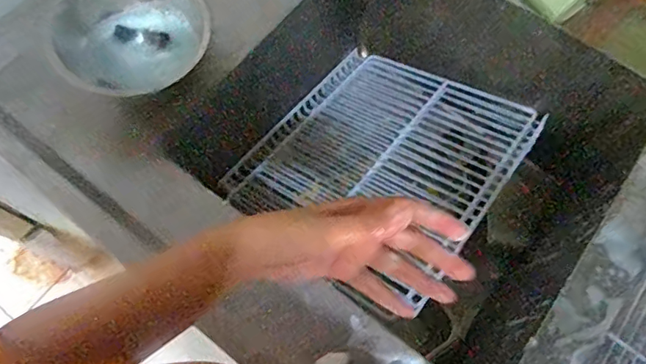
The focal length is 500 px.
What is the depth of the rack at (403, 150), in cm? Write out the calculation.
Opposite edges: (221, 181), (547, 115)
Physical size ≈ 53.6 cm
Size in pixels = √((547 − 221)² + (181 − 115)²) = 333 px
Distance = focal length × physical size / size in pixels = 500 × 53.6 / 333 = 80.5 cm
